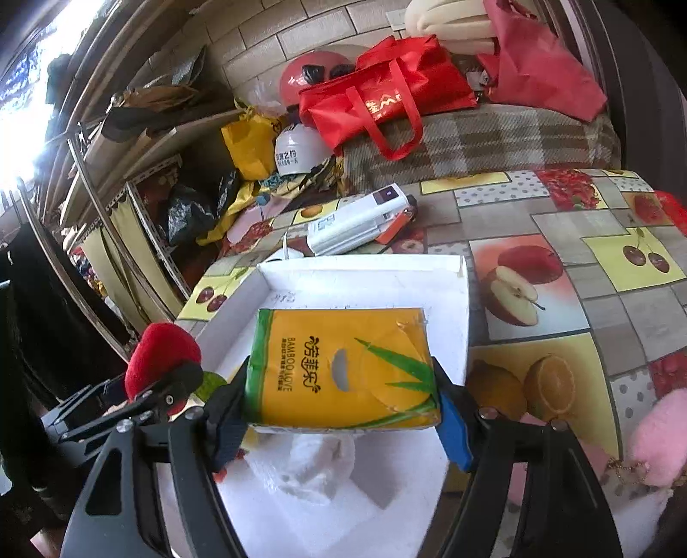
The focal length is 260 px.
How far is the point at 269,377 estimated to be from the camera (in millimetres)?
92

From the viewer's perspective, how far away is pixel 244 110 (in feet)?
2.30

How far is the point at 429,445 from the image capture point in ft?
0.47

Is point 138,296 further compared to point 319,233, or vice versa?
point 138,296

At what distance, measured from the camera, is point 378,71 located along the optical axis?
43.7 cm

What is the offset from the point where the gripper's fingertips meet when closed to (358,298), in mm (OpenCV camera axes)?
(17, -28, 144)

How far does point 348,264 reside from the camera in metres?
0.27

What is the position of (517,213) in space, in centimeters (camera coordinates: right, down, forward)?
(24.5, -10.8, 29.8)

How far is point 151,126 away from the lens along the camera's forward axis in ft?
1.56

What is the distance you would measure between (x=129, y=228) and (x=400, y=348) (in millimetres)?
1125

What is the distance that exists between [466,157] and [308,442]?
0.61 metres

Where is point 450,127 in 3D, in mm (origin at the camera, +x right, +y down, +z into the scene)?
(239, -357, 466)

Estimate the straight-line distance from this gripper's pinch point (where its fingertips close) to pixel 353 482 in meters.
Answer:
0.09

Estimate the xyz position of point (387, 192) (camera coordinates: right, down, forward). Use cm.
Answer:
(6.4, -13.6, 34.7)

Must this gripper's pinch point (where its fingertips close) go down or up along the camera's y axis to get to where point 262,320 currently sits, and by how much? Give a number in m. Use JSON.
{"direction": "up", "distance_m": 0.024}

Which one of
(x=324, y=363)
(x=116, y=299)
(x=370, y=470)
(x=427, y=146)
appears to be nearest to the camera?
(x=324, y=363)

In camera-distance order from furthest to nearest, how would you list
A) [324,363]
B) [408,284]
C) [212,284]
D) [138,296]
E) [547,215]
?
[138,296]
[212,284]
[547,215]
[408,284]
[324,363]

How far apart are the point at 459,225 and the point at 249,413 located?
339 millimetres

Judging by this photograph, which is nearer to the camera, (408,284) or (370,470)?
(370,470)

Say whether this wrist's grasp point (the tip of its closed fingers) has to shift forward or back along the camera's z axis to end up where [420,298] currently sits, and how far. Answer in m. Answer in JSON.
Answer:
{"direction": "forward", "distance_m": 0.115}

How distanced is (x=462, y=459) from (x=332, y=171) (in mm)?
736

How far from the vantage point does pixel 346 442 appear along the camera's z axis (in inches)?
5.09

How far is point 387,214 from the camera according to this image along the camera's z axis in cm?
32.7

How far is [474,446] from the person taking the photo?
6.2cm

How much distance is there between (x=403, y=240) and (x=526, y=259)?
0.536 feet

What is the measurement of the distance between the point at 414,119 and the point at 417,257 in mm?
373
